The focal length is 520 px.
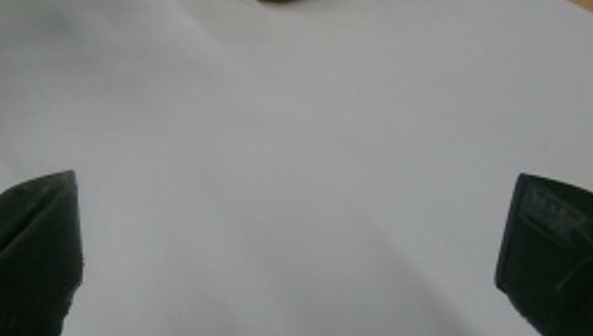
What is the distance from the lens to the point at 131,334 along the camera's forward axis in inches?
7.46

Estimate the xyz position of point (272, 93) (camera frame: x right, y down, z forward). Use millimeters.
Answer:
(-14, -42, 292)

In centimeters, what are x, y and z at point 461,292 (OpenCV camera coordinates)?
(6.6, 5.0, 21.5)

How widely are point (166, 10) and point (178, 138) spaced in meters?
0.126

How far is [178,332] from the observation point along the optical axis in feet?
0.629

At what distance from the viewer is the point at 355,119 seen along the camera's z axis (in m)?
0.281

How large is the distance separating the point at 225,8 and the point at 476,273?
233 mm

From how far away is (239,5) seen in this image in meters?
0.352

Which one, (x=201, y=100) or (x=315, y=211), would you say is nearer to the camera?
(x=315, y=211)

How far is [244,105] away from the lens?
11.13 inches

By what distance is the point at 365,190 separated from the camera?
24.8 cm

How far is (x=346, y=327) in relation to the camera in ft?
0.657

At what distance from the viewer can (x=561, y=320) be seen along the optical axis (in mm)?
84

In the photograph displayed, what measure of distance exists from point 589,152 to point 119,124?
24.3 cm

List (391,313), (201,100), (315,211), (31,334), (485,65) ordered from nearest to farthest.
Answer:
1. (31,334)
2. (391,313)
3. (315,211)
4. (201,100)
5. (485,65)

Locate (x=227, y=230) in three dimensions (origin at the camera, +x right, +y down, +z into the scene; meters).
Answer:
(-0.031, 0.028, 0.226)

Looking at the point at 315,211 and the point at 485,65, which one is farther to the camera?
the point at 485,65

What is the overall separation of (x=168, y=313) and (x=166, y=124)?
4.31 inches

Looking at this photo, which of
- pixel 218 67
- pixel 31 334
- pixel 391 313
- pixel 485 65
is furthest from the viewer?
pixel 485 65

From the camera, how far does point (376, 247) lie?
0.227 metres

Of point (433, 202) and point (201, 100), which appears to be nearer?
point (433, 202)

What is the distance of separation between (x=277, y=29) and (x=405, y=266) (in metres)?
0.183

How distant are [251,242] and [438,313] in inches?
3.16
